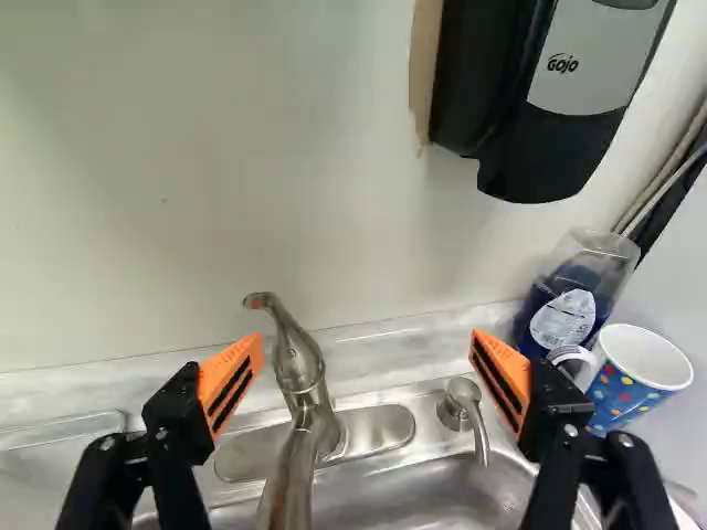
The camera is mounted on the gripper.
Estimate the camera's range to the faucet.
Around 23.9 centimeters
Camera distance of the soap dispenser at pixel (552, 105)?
Around 15.8 centimeters
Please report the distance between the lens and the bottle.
Around 30.8 centimeters
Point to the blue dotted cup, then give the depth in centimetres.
(635, 377), 26.4 centimeters
